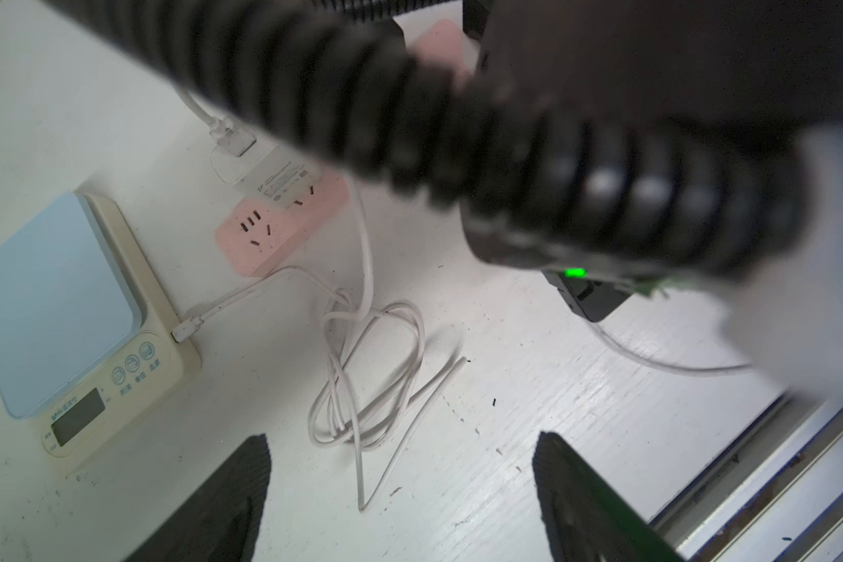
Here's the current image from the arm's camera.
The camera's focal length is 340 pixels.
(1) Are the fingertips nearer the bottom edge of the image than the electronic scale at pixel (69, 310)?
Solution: yes
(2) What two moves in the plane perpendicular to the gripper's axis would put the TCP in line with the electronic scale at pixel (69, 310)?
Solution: 25.3 centimeters to the left, 6.3 centimeters down
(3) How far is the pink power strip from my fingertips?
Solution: 19.8 centimeters
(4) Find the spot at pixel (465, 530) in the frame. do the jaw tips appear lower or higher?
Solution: higher
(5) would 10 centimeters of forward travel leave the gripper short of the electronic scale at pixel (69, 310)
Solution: yes
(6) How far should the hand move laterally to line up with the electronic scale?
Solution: 25.3 centimeters to the left
